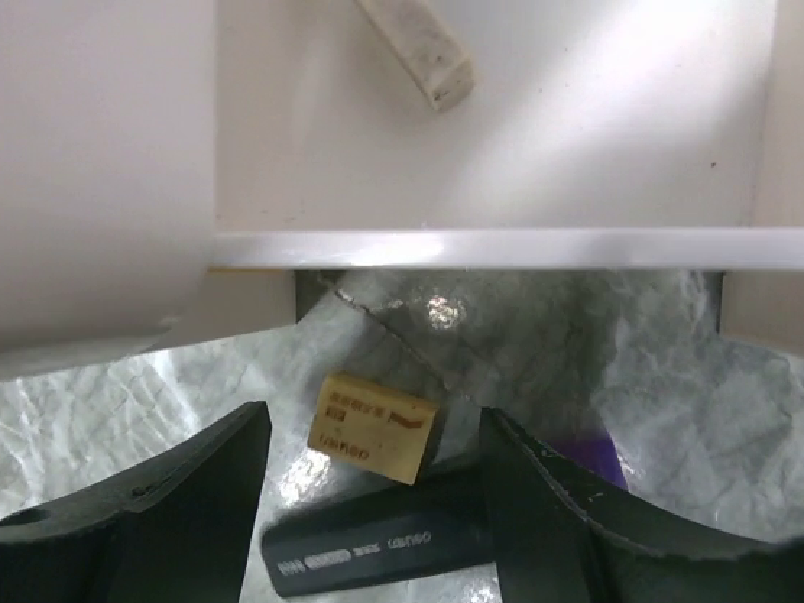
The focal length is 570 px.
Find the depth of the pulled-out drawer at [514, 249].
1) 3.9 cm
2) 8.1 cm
2) 8.1 cm
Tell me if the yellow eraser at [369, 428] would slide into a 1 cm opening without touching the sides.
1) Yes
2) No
2) No
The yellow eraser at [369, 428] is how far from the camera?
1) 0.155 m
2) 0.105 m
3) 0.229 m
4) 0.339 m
1) 0.155 m
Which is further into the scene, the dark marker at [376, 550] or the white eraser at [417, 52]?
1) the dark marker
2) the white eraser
1) the dark marker
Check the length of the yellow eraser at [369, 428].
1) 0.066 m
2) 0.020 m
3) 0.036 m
3) 0.036 m
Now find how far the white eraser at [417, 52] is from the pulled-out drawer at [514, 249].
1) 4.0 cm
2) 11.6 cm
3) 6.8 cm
3) 6.8 cm
